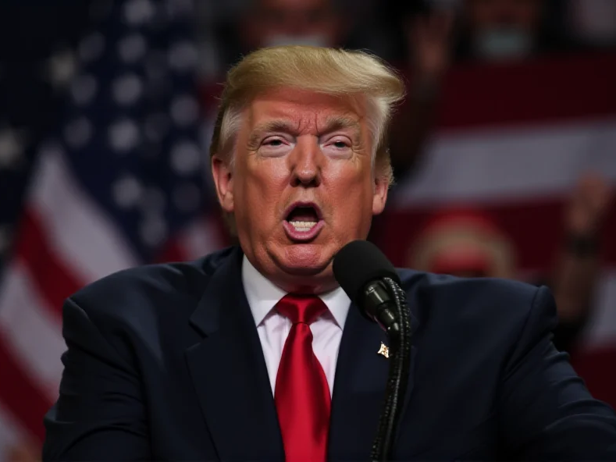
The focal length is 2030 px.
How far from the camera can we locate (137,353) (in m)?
3.34

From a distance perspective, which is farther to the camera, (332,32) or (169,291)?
(332,32)

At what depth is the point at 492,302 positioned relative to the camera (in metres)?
3.57

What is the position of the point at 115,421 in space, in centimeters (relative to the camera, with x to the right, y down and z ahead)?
(-30, 30, 318)

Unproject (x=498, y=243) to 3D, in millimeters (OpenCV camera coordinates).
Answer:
(700, 44, 7469)

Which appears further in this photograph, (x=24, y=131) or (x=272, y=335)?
(x=24, y=131)

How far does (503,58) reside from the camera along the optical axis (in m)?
7.99

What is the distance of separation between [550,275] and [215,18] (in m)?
1.94

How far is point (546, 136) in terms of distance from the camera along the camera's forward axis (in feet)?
26.2

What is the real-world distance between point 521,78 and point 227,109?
4396 millimetres

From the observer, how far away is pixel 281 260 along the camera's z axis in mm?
3414

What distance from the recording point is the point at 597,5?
8079mm

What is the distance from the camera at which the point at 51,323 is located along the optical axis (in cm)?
702

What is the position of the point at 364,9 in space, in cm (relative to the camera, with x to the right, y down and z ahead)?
(22, -87, 798)

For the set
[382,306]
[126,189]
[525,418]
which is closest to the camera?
[382,306]

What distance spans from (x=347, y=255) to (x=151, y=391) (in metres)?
0.65

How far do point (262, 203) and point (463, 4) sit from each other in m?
4.74

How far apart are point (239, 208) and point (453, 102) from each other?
4.49m

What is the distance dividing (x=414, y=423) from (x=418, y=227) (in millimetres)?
4465

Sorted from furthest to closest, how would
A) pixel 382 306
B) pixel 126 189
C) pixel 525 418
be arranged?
pixel 126 189
pixel 525 418
pixel 382 306

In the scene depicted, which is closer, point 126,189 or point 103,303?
point 103,303

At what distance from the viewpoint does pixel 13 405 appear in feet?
22.6

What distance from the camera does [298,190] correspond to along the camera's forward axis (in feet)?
11.1
